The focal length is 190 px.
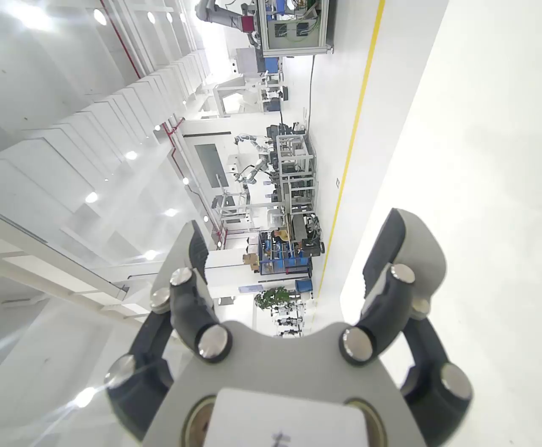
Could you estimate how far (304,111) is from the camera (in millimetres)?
4478

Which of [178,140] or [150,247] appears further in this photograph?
[178,140]

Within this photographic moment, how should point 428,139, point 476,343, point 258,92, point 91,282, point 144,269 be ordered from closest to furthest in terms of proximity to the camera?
point 476,343 < point 428,139 < point 91,282 < point 144,269 < point 258,92

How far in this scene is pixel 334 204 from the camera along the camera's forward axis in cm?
302.7

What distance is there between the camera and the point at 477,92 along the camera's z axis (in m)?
0.206

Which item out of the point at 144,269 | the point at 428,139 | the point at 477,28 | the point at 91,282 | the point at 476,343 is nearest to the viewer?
the point at 477,28

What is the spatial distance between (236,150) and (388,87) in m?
5.715

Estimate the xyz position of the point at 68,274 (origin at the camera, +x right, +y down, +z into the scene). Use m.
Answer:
(-3.888, 1.159, 3.350)

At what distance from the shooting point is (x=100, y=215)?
3773 millimetres

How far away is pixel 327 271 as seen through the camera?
390.5 cm

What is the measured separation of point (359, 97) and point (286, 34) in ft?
4.534

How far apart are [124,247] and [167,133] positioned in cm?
343.7

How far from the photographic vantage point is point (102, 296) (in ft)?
13.045

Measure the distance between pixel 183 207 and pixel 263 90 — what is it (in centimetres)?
463.9

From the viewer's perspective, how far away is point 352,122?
213.5 cm

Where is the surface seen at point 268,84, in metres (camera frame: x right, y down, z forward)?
(-0.607, -4.003, 6.014)

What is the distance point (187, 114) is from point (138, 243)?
4.401 meters

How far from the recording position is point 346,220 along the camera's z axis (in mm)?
2603

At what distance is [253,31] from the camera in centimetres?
270.8

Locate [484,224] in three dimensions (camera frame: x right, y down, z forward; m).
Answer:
(0.214, 0.017, 0.205)

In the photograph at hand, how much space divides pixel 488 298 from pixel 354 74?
2.366 meters

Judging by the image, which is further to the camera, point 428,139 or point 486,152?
point 428,139

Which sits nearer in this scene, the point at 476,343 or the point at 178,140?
the point at 476,343
